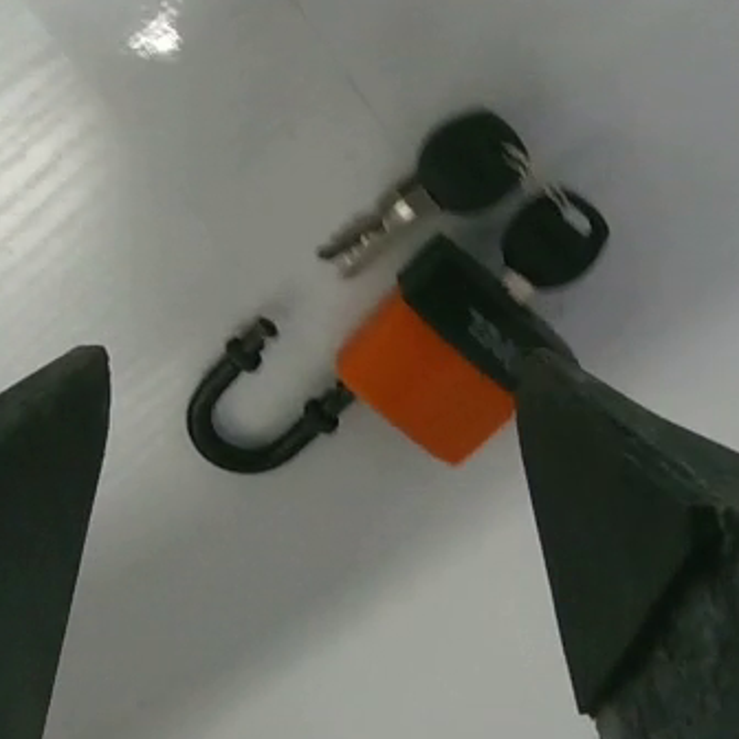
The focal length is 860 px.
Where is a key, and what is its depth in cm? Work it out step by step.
Position in the image: (471, 163)
Edge pixels: (335, 264), (514, 130)
Apparent size = sqrt((514 - 335)^2 + (264 - 130)^2) = 224 px
Actual size: about 5.4 cm
Depth = focal length * actual size / apparent size = 860 * 5.4 / 224 = 20.7 cm
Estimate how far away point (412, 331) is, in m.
0.21
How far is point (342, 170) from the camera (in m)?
0.21
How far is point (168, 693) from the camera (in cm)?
25.3
